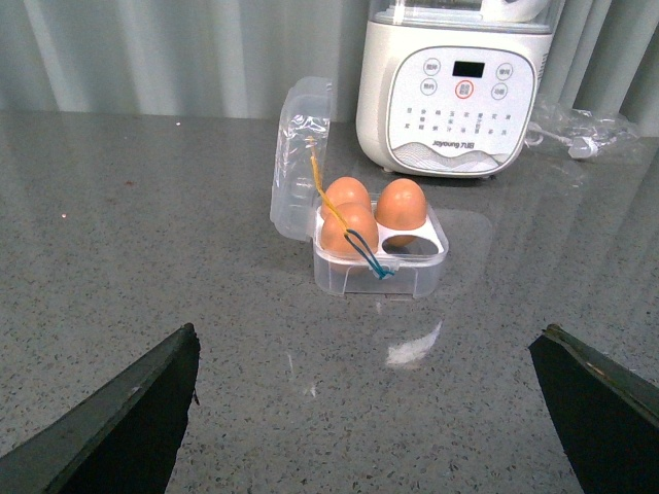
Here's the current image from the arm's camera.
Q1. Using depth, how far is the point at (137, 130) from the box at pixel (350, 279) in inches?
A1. 20.1 in

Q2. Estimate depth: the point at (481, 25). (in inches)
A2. 16.4 in

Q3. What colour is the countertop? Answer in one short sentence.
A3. The countertop is dark grey.

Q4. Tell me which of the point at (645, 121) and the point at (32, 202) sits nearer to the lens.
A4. The point at (32, 202)

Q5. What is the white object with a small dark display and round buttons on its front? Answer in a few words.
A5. A white kitchen appliance

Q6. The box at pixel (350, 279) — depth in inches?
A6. 11.9 in

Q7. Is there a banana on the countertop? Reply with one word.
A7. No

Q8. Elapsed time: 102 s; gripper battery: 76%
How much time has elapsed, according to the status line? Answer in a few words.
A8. 102 s

